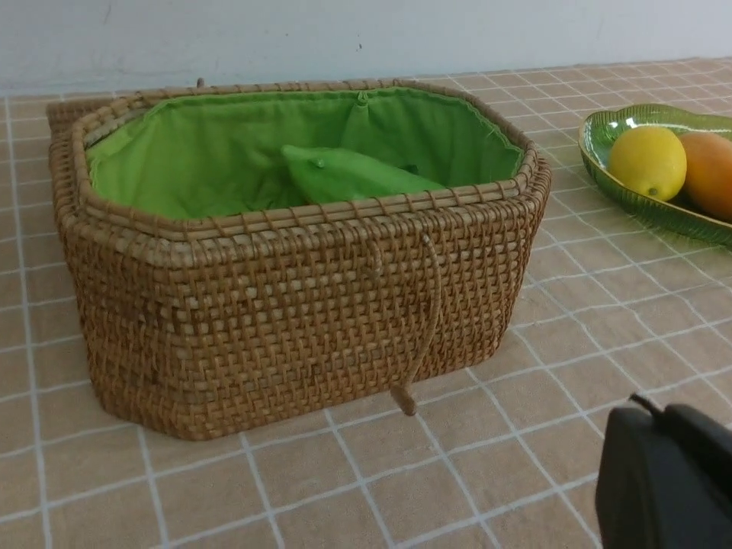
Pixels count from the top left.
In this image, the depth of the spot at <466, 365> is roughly 43.9 centimeters.
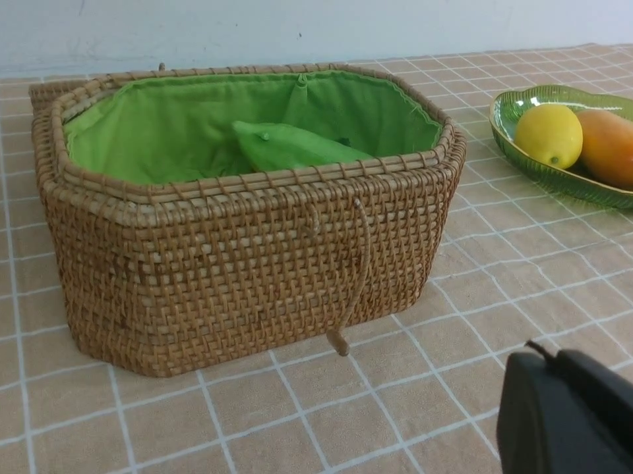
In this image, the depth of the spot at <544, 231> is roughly 57.0 centimeters.
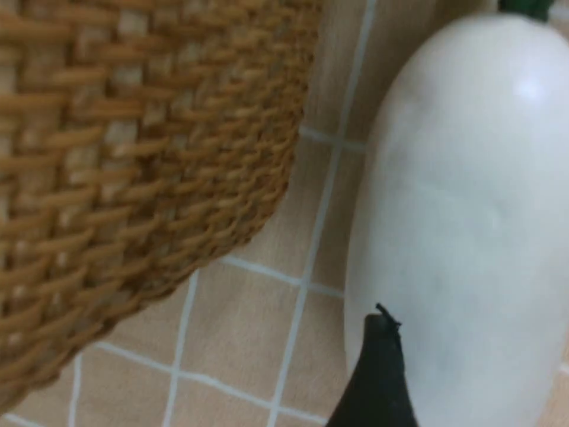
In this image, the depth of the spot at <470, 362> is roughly 11.8 centimeters.
